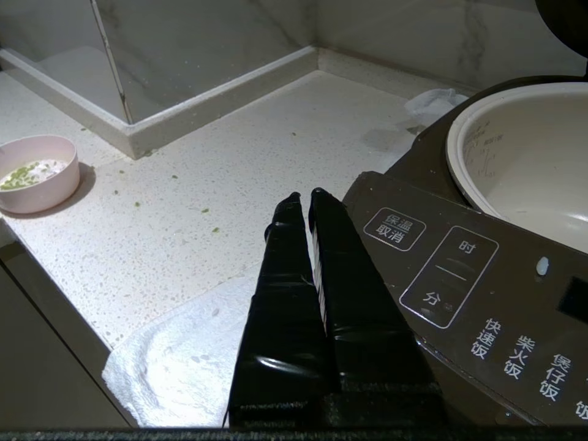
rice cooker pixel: (474,275)
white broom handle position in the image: Not in this picture
